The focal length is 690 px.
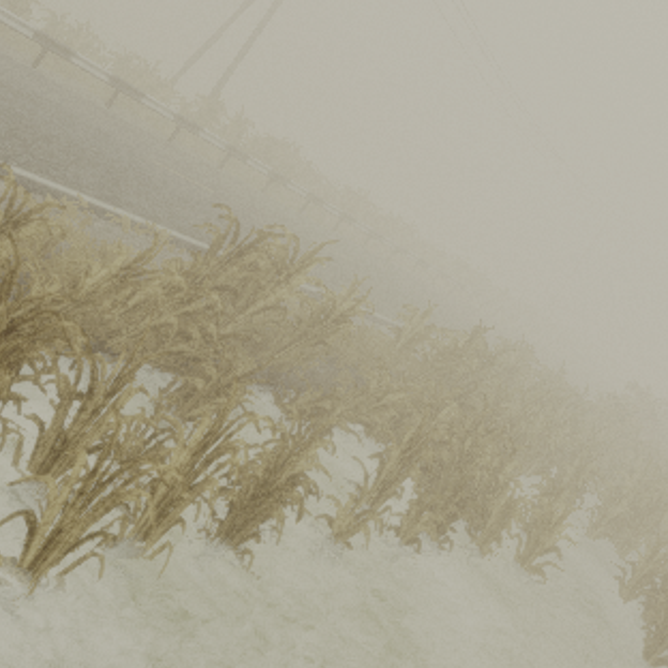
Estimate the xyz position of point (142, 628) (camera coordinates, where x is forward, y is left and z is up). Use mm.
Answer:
(5832, 1413, -2224)

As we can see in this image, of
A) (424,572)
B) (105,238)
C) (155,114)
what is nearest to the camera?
(424,572)

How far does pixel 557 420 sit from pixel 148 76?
15.9 meters

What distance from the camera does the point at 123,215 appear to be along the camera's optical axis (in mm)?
11054

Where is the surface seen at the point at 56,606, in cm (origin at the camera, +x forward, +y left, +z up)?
(554, 194, -192)

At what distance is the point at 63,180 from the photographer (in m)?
10.5

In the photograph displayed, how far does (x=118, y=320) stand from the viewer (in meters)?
7.52

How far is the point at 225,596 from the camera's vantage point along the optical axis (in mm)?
6709

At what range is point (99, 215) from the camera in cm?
1064

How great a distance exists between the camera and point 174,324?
23.1ft

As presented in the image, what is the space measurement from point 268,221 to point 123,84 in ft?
16.4

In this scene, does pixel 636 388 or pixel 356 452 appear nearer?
pixel 356 452

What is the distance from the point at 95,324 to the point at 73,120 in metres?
7.89

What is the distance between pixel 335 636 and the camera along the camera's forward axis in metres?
7.15

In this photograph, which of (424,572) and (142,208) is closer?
(424,572)

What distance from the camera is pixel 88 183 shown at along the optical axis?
36.6ft

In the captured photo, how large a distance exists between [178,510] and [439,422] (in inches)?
210

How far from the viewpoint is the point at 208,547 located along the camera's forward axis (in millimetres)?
6476

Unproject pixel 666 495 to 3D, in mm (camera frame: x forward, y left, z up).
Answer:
(13413, -6775, -3230)

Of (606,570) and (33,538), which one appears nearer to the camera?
(33,538)

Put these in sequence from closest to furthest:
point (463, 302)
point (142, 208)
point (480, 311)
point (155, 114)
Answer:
1. point (142, 208)
2. point (155, 114)
3. point (463, 302)
4. point (480, 311)
